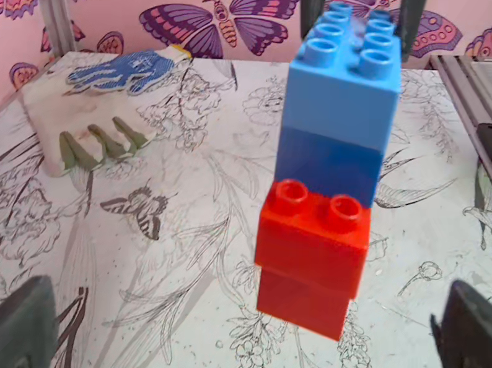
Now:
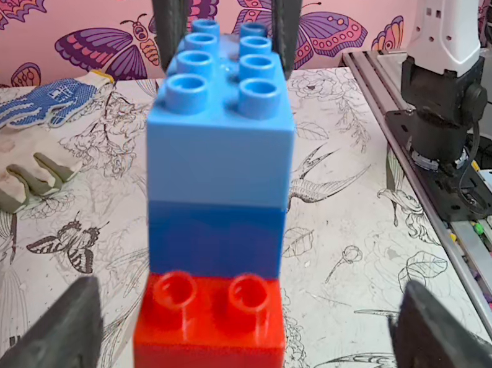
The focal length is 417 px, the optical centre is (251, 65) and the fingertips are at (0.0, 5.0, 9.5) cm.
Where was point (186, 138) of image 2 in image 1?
[318, 84]
